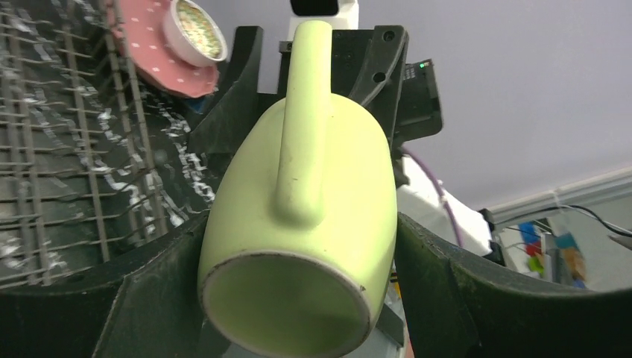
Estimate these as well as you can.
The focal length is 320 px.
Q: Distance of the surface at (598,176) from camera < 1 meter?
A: Yep
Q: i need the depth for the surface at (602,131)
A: 0.550 meters or so.
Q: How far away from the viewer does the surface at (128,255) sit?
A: About 0.093 meters.
